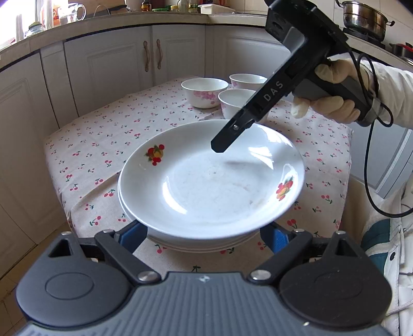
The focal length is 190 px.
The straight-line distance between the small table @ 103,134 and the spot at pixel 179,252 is 30.2 centimeters.
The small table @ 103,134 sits 35.7 centimeters from the camera.
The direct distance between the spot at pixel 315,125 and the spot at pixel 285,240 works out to 40.0 centimeters.
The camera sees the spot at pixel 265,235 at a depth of 12.5 centimeters.
